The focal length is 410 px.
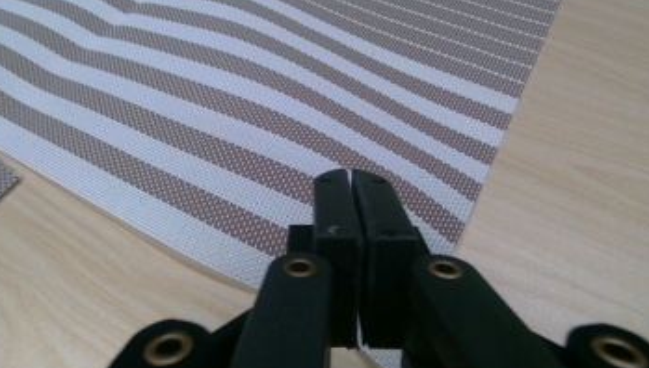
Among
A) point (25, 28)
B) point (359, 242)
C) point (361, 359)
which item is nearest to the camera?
point (359, 242)

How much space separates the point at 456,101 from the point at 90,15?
220mm

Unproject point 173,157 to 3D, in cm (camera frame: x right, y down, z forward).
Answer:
(-7.0, -1.3, 18.5)

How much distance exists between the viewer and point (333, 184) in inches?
3.86

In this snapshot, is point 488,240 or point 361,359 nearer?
point 361,359

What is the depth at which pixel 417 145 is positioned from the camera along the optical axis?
18.9 cm

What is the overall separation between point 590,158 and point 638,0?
0.435ft

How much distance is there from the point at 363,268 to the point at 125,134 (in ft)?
0.518

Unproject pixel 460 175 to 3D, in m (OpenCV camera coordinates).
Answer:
(0.060, -0.004, 0.181)

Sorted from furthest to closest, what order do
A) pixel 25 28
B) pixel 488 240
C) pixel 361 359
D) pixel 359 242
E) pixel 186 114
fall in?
pixel 25 28
pixel 186 114
pixel 488 240
pixel 361 359
pixel 359 242

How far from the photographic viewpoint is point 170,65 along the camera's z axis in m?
0.215

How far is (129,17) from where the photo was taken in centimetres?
23.6

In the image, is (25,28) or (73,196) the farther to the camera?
(25,28)

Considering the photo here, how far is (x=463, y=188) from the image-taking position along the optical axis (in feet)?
0.585

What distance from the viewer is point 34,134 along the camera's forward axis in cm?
19.1

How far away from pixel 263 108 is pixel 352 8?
9.2cm

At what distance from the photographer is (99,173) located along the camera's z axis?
18.1 centimetres

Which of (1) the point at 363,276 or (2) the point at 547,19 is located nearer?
(1) the point at 363,276

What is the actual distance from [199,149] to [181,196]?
2.5 centimetres

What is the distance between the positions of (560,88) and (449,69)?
5.6cm

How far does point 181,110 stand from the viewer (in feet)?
0.653

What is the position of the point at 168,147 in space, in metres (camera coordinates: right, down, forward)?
(-0.074, -0.017, 0.188)

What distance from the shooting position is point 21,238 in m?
0.164
